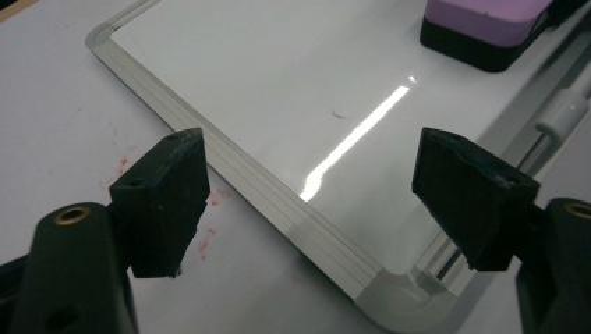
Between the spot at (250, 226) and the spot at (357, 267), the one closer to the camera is the spot at (357, 267).
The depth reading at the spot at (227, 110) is 0.175 m.
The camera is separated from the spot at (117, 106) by 0.207 m.
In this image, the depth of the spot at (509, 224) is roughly 0.073 m.
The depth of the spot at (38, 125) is 0.212 m.
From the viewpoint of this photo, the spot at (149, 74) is 0.204 m away.
